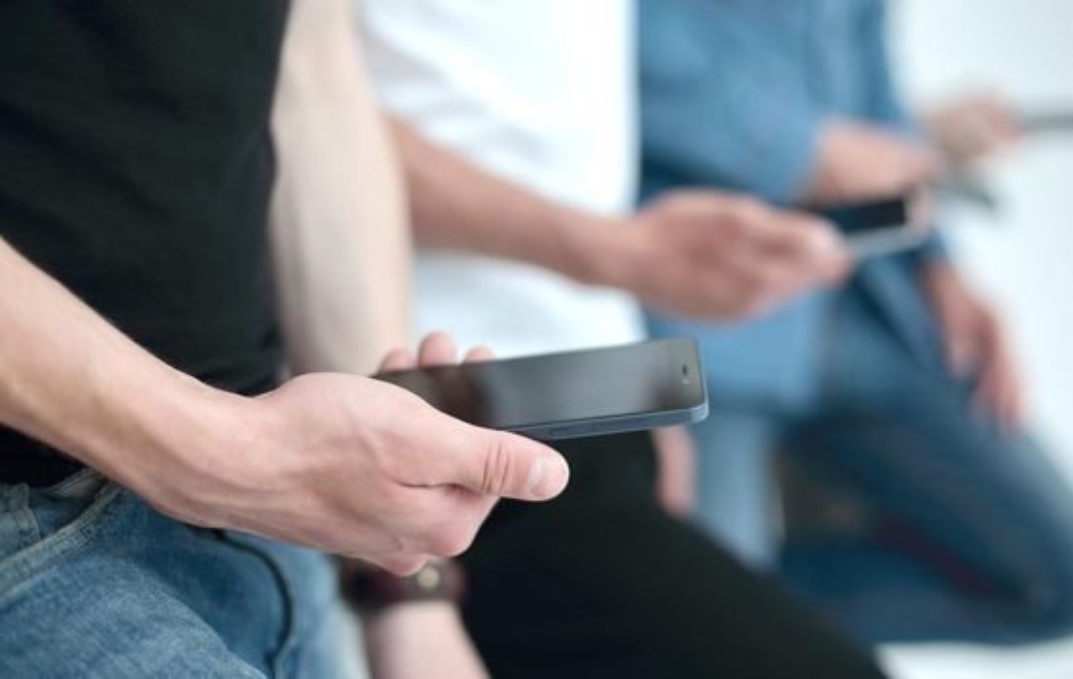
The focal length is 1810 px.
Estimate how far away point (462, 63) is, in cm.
86.0
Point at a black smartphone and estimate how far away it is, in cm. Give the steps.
Pixel: (569, 390)
Edge pixels: (379, 379), (705, 387)
Size in the image = sqrt((705 - 379)^2 + (387 - 379)^2) = 326 px
Actual size: about 11.5 cm
Distance = focal length * actual size / size in the image = 1810 * 11.5 / 326 = 63.8 cm
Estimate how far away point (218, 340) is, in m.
0.670
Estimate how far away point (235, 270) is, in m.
0.673
